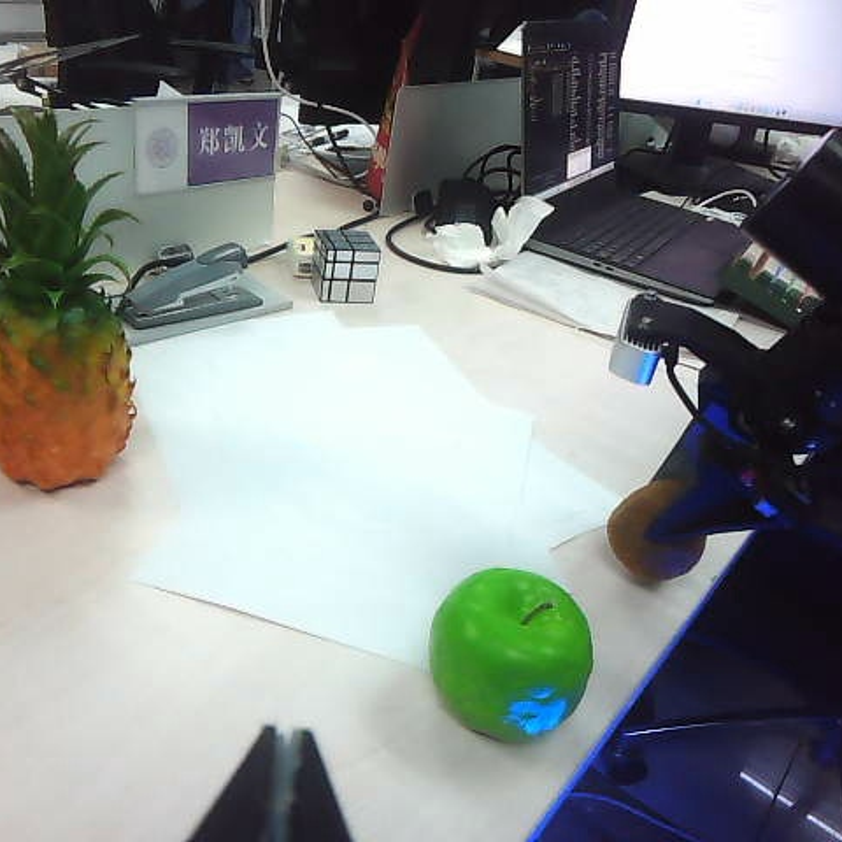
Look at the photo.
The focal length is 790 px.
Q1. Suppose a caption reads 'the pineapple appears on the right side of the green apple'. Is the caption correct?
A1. no

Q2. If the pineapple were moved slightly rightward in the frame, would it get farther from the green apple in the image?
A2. no

